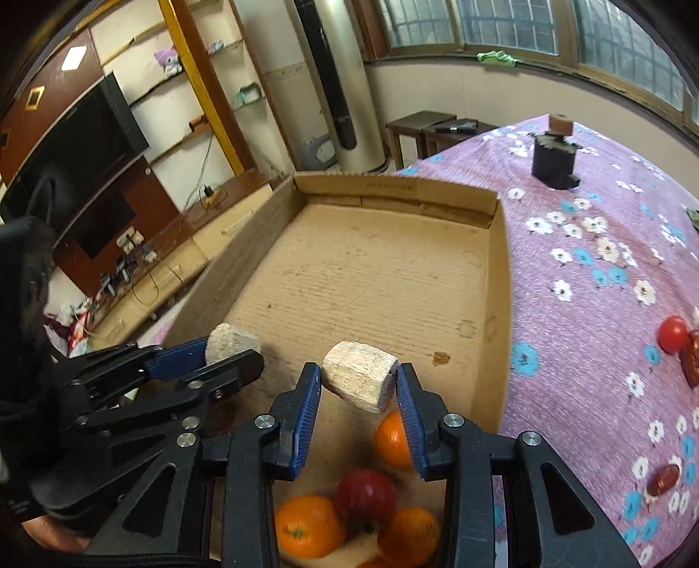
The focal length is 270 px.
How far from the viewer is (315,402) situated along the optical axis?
0.338 ft

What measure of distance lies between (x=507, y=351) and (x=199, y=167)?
2.065 metres

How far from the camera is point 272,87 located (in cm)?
135.9

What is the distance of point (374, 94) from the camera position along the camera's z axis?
1.558m

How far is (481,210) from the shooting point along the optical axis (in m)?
0.209

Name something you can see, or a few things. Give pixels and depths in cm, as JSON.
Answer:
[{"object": "pale cut chunk", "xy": [360, 377], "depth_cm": 11.3}, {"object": "red apple", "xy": [365, 496], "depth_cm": 9.6}, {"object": "box", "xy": [502, 280], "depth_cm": 15.9}]

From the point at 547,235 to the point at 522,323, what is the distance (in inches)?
4.27

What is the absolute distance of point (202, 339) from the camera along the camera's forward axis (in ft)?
0.495

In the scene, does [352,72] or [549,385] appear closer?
[549,385]

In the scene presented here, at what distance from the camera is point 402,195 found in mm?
231

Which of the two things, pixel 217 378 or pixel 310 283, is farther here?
pixel 310 283

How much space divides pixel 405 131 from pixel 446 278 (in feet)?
4.492

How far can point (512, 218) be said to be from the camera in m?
0.225

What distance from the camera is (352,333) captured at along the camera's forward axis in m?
0.177

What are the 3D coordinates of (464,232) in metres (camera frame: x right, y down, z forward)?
(0.095, -0.061, 0.221)

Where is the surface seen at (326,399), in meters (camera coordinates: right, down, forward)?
(-0.018, 0.058, 0.153)

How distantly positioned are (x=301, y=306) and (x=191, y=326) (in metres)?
0.088

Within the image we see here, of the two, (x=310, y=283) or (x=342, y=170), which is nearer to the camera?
(x=310, y=283)
